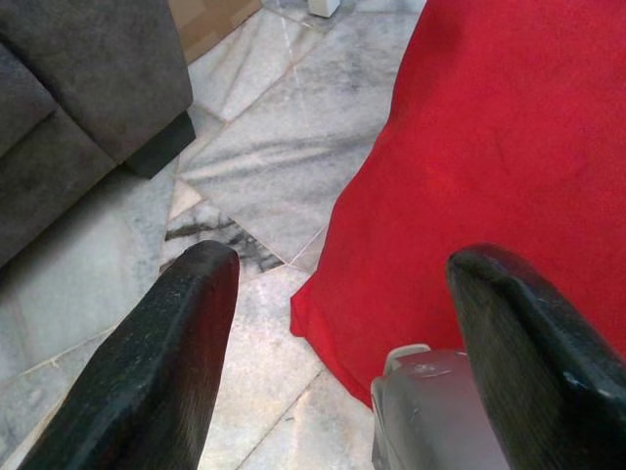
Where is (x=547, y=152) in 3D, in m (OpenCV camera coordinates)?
(0.143, -0.052, 0.245)

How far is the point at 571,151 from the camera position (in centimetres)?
23.6

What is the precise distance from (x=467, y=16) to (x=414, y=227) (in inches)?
6.20

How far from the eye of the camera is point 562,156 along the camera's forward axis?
0.789ft

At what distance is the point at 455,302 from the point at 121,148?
0.635 m

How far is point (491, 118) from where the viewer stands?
261 millimetres

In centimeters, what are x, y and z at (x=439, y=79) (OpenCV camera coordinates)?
(8.8, -11.1, 28.3)

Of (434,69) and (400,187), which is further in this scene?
(400,187)

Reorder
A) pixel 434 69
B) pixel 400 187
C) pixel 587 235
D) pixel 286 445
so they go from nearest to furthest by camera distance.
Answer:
pixel 587 235
pixel 434 69
pixel 400 187
pixel 286 445

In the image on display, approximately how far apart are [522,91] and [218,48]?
76.0 centimetres

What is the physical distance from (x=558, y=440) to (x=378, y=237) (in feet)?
1.030

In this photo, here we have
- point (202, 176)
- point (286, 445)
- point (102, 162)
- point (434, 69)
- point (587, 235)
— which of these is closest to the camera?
point (587, 235)

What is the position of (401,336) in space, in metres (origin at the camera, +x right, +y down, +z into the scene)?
(0.083, 0.099, 0.387)

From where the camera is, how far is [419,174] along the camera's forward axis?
316mm

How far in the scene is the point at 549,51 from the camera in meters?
0.228

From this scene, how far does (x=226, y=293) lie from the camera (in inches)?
3.55

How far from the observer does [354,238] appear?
1.320ft

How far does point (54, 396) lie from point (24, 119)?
385mm

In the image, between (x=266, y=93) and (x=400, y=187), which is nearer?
(x=400, y=187)

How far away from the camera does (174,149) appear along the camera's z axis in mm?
718

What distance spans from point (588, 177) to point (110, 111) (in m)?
0.579

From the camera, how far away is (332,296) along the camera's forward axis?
0.462 meters

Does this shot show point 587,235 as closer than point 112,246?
Yes
